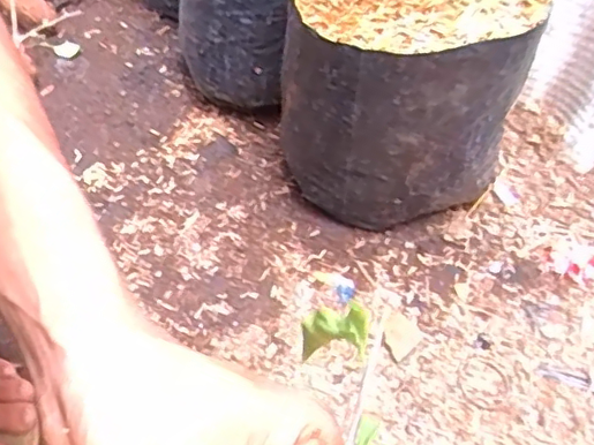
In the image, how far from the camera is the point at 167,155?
1.806 ft

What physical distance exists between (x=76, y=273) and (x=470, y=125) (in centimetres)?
28.3

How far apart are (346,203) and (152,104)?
0.212 meters

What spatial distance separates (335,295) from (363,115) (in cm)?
13.1

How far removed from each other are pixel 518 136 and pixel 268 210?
213 mm

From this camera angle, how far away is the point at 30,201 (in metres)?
0.231

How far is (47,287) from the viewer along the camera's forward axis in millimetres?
216

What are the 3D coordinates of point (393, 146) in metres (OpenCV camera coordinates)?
(0.061, -0.048, 0.429)

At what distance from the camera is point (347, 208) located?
19.45 inches

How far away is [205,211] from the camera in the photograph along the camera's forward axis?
513mm

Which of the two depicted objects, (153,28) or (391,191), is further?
(153,28)

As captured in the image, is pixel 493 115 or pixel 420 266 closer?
pixel 493 115

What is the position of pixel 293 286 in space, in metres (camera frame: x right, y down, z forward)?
(-0.003, 0.045, 0.474)

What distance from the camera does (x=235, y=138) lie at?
561 mm

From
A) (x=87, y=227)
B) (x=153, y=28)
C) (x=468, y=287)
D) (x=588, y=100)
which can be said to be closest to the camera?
(x=87, y=227)

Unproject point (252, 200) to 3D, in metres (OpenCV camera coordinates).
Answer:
(-0.035, -0.018, 0.522)

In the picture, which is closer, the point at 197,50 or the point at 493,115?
the point at 493,115

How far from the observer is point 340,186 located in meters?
0.473

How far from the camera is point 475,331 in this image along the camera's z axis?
466 mm

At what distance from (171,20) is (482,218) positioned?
0.369 meters

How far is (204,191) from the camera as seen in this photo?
0.524 m

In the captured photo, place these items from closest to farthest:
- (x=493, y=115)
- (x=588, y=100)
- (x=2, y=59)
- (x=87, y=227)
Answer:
(x=87, y=227), (x=2, y=59), (x=493, y=115), (x=588, y=100)

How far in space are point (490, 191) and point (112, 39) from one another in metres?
0.386
